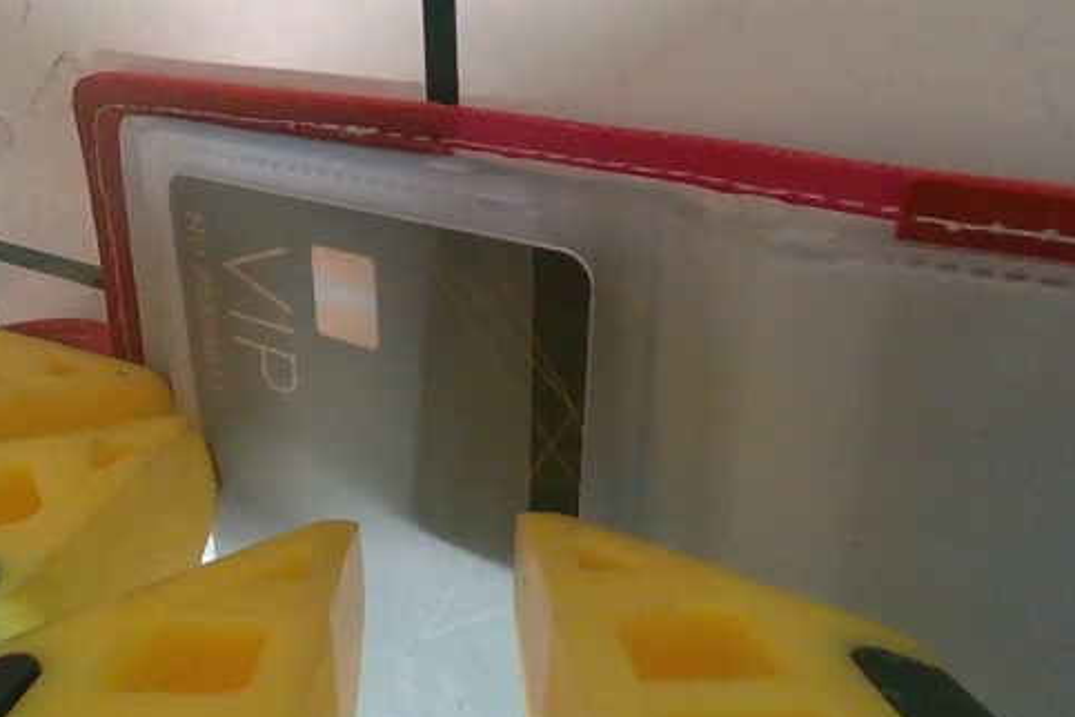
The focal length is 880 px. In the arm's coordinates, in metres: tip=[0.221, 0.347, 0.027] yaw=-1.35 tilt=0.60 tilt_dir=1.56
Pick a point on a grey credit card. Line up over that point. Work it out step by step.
Grey credit card: at (390, 364)
Spot straight below the gripper: (469, 530)
Error right in the image ≈ -0.010 m
Error up in the image ≈ 0.019 m
Image right, in the arm's axes = (cos(yaw), sin(yaw)) = (cos(-1.35), sin(-1.35)) = (0.219, -0.976)
Image up, in the arm's axes = (-sin(yaw), cos(yaw)) = (0.976, 0.219)
Move = error right × image right + error up × image up = -0.010 × (0.219, -0.976) + 0.019 × (0.976, 0.219) = (0.016, 0.014) m
Target = tip + move = (0.221, 0.347) + (0.016, 0.014) = (0.237, 0.361) m
Distance to move = √(0.016² + 0.014²) = 0.021 m
Lined up before the move (within 0.02 m)? 0.021 ≥ 0.02, so no
